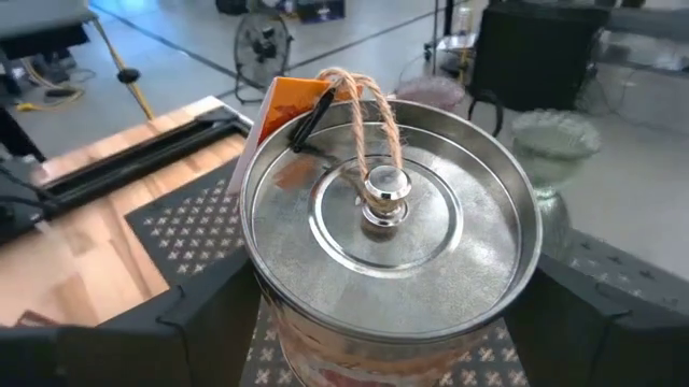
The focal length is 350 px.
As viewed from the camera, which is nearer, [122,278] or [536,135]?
[536,135]

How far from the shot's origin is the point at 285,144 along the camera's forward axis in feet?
0.319

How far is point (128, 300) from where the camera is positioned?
0.379 meters

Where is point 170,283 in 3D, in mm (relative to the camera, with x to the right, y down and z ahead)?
(-111, 57, 226)

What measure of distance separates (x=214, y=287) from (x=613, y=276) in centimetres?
23.0

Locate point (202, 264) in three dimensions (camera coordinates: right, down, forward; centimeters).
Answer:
(-9.3, 4.7, 23.4)

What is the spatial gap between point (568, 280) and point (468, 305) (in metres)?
0.024

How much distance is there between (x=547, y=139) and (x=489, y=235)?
0.105 m

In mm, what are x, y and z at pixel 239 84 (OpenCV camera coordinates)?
(-805, -876, 2749)

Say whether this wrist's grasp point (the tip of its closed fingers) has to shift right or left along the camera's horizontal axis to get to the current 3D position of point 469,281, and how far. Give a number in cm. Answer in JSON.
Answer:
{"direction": "right", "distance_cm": 1.7}

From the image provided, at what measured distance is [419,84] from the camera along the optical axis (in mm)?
214

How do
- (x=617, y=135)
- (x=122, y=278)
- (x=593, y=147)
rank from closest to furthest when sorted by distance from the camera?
(x=593, y=147) < (x=122, y=278) < (x=617, y=135)

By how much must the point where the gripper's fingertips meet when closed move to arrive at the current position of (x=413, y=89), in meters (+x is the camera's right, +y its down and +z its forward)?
(0.033, -0.082, 0.100)

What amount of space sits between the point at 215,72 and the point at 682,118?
3.350 meters

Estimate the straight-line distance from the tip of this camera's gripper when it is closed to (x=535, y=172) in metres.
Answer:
0.098

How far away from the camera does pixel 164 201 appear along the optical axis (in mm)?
285

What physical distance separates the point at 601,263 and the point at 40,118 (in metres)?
3.620

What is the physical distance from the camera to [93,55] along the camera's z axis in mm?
3751

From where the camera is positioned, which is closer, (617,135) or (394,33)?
(617,135)

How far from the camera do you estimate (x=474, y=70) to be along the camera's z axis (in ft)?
7.516

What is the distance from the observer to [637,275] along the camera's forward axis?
20.4 cm

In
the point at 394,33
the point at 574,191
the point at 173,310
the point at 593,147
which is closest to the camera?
the point at 173,310

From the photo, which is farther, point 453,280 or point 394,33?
point 394,33

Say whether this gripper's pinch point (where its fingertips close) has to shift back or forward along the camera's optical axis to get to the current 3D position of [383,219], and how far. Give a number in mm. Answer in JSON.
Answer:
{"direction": "back", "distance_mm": 27}

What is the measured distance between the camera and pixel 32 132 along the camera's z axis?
255.1 cm

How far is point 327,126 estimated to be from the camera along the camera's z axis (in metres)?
0.103

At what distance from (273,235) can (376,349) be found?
0.110 ft
